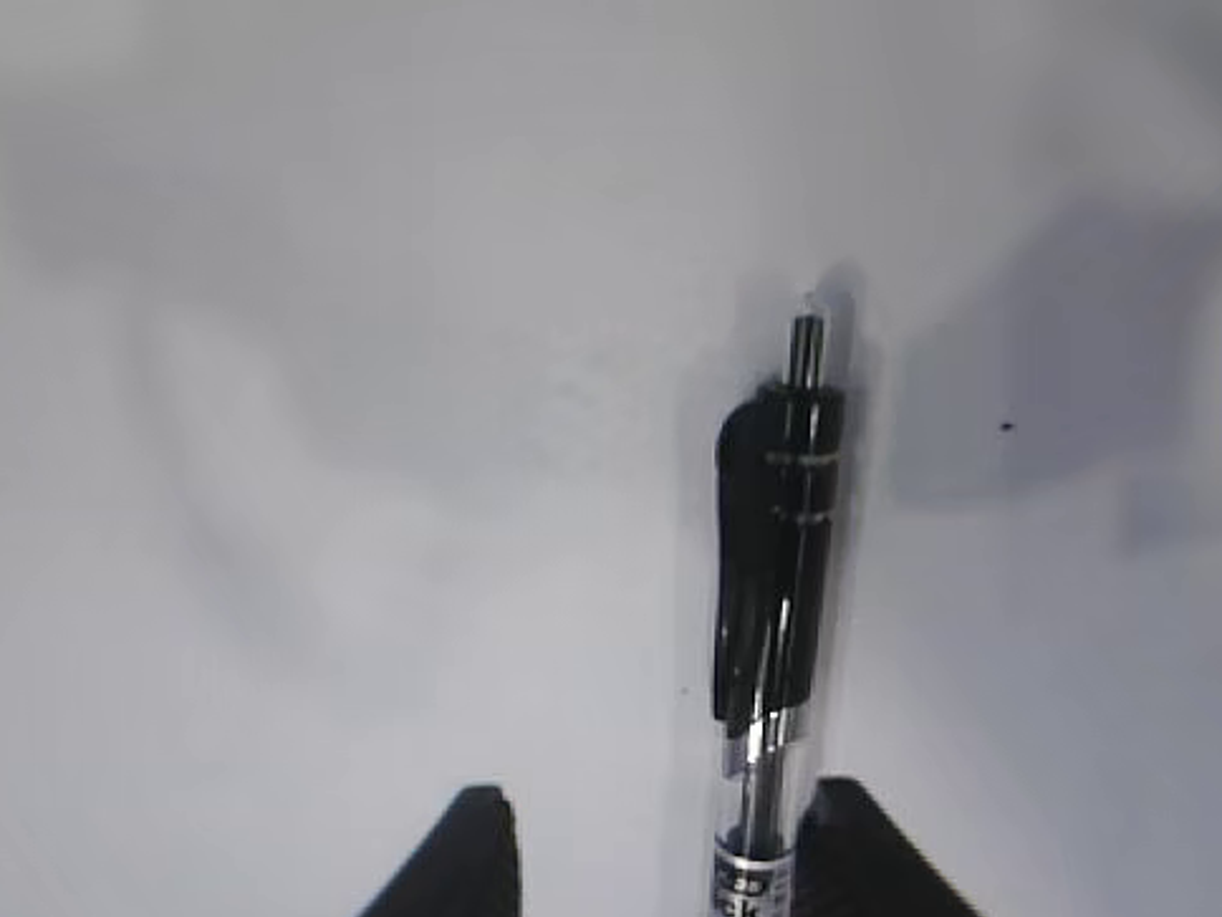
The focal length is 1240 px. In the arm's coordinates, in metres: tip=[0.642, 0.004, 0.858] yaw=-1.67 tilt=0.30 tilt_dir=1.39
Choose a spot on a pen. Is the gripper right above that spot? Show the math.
Pen: pixel (781, 435)
Going straight down, the gripper lands at: (749, 607)
Offset right in the image ≈ 0.003 m
Offset up in the image ≈ 0.023 m
Image right, in the arm's axes = (cos(yaw), sin(yaw)) = (cos(-1.67), sin(-1.67)) = (-0.099, -0.995)
Image up, in the arm's axes = (-sin(yaw), cos(yaw)) = (0.995, -0.099)
Move = offset right * image right + offset up * image up = 0.003 * (-0.099, -0.995) + 0.023 * (0.995, -0.099) = (0.023, -0.005) m
Target = tip + move = (0.642, 0.004) + (0.023, -0.005) = (0.665, -0.001) m
Distance to move = sqrt(0.023^2 + (-0.005)^2) = 0.024 m
Lined up (within 0.02 m)? 0.024 >= 0.02, so no
